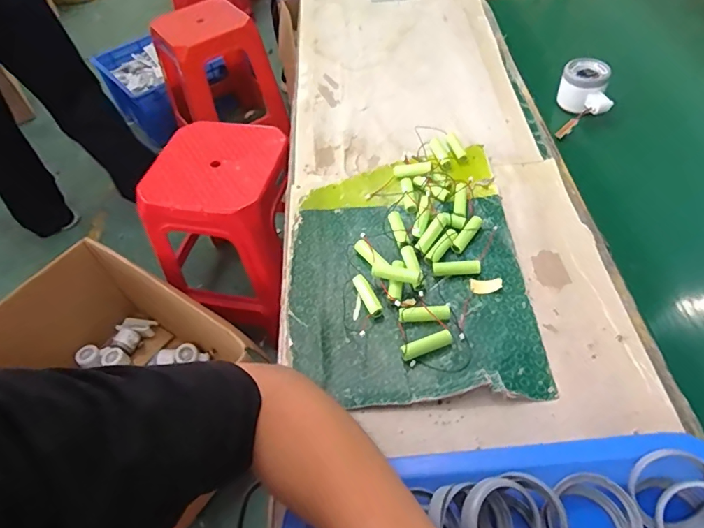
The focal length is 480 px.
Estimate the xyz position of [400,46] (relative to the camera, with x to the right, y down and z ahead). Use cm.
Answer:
(8.4, -37.1, 81.2)

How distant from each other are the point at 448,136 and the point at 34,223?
1.61 meters

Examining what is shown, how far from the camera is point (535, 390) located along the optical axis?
419mm

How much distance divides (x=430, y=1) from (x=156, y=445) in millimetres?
918

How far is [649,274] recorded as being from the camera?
1096mm

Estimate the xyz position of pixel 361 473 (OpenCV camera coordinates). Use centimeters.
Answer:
(0.6, 13.2, 30.0)

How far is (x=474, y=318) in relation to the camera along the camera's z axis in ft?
1.55

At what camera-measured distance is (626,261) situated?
3.697 feet

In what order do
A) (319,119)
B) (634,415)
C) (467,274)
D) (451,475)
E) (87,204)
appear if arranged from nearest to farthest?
(451,475) → (634,415) → (467,274) → (319,119) → (87,204)

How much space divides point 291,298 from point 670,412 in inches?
13.98

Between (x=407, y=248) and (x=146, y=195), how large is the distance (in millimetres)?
750

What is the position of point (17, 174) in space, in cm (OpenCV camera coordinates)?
(-114.7, -30.8, 164.1)

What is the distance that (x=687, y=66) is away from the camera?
38.35 inches

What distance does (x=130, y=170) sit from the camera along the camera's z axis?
4.458 feet

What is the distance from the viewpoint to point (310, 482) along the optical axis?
30.5 centimetres

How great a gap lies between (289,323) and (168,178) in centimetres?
73.1

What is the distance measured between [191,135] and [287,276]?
75.0cm

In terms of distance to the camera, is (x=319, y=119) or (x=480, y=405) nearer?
(x=480, y=405)

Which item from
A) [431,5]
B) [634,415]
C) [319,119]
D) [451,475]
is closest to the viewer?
[451,475]

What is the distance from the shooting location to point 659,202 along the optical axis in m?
1.07

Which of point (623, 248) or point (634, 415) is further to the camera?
point (623, 248)

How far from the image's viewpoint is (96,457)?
0.24 metres
